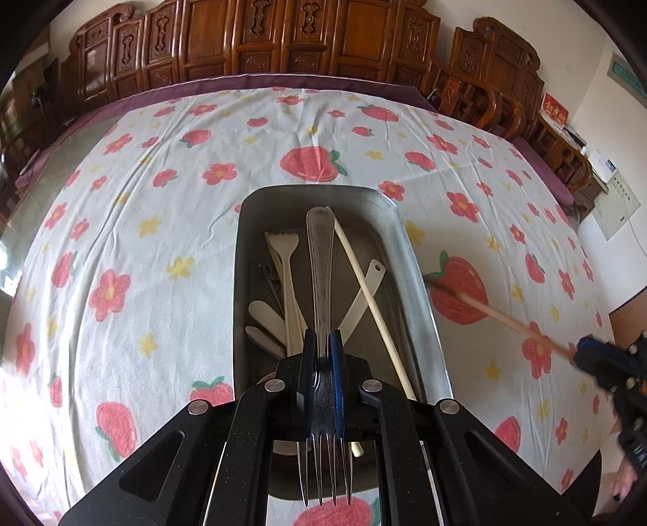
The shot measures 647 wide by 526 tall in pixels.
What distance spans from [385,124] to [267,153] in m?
0.240

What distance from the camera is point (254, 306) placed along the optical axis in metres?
0.166

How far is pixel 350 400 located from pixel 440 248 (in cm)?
22.2

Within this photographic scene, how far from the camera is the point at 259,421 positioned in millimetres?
62

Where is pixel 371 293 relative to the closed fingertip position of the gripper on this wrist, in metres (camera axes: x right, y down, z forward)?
(0.037, -0.021, 0.056)

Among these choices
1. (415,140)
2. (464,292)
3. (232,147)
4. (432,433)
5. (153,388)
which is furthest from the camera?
(415,140)

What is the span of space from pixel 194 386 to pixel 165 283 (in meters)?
0.095

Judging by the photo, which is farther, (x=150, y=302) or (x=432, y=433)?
(x=150, y=302)

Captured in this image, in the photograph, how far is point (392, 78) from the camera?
0.866 m

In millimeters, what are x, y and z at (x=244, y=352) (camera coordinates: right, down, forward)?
(-50, 49, 147)

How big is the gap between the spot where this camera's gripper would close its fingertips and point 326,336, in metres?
0.010

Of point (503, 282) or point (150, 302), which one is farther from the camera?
point (503, 282)

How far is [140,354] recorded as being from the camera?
0.513 ft

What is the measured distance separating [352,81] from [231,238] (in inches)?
39.02

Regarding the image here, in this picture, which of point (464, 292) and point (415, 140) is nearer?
point (464, 292)

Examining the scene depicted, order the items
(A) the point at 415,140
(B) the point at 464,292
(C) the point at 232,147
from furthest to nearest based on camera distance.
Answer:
(A) the point at 415,140
(C) the point at 232,147
(B) the point at 464,292

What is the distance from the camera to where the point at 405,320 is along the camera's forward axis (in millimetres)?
184

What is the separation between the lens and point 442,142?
0.392m

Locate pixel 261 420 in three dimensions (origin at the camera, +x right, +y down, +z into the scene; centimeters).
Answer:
(-1.8, 4.2, 6.2)

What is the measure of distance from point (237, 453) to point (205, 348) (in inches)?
5.52

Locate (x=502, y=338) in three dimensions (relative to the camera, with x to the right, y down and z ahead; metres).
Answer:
(0.188, 0.066, 0.204)

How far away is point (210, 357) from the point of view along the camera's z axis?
0.168 meters

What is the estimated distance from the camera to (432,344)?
0.473ft

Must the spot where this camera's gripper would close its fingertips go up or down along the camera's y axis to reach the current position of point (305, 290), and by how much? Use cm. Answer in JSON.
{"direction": "up", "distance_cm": 2.3}

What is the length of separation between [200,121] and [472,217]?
0.458 m

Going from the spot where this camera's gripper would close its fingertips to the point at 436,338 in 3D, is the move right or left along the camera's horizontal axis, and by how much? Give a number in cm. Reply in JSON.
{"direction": "right", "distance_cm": 7.1}

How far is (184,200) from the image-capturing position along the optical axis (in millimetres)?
239
